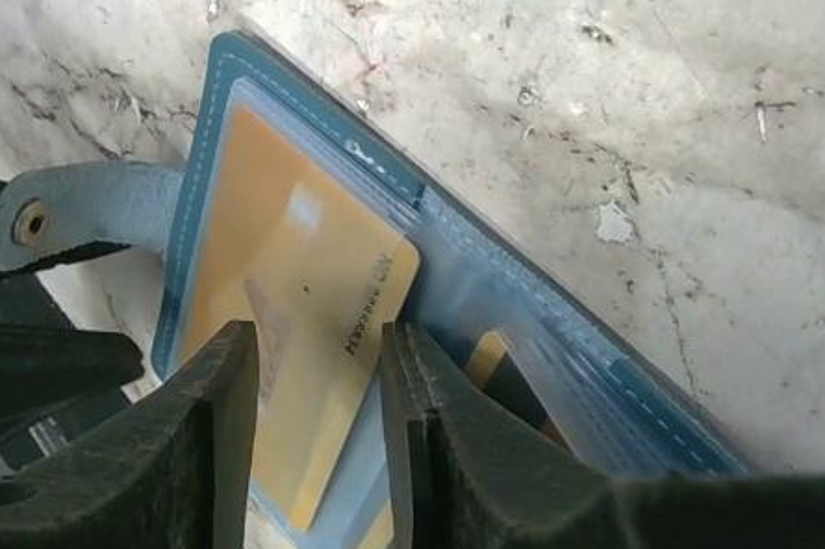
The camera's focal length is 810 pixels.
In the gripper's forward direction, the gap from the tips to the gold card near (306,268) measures 1.8 centimeters.
